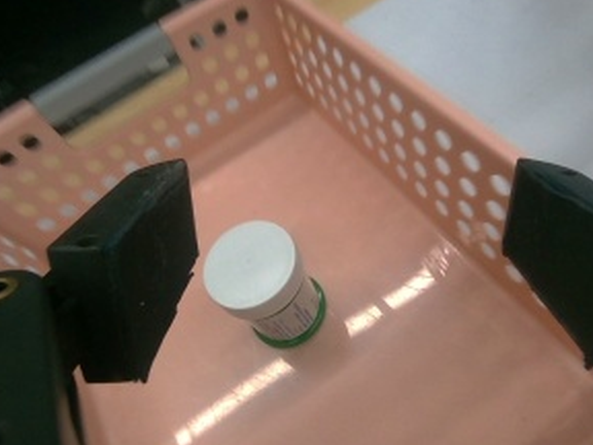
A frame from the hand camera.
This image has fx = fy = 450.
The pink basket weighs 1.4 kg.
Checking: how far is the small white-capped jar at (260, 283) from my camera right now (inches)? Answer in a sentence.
Looking through the camera, the small white-capped jar at (260, 283) is about 6.9 in away.

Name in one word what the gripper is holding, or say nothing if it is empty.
nothing

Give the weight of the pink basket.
1.4 kg

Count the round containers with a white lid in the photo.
one

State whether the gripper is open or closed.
open

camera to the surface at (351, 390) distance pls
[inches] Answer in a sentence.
The surface at (351, 390) lies at roughly 7.8 in from the camera.

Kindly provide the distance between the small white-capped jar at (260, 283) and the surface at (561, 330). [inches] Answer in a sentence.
The vector from the small white-capped jar at (260, 283) to the surface at (561, 330) has a length of 4.9 in.

